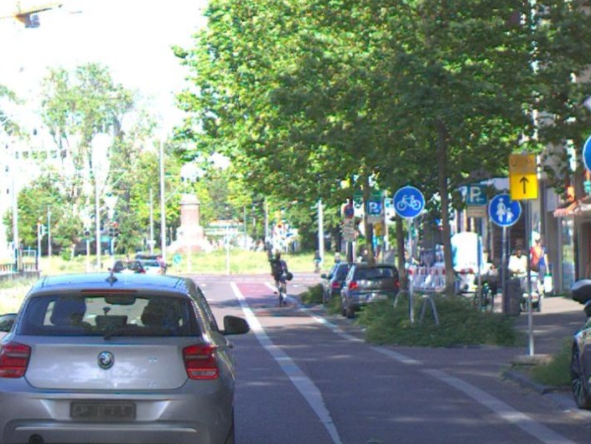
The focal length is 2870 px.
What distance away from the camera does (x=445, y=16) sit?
5434 cm

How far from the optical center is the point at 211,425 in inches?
754

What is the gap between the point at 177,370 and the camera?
1908cm

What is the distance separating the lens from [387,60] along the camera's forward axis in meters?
55.4

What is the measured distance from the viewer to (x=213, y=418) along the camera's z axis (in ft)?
62.5

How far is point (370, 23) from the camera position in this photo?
5768 centimetres

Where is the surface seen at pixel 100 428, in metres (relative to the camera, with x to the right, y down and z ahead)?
(-1.29, 1.36, 18.95)

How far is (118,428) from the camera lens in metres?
19.0

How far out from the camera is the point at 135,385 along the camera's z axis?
19063mm

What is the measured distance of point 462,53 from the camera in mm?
55746
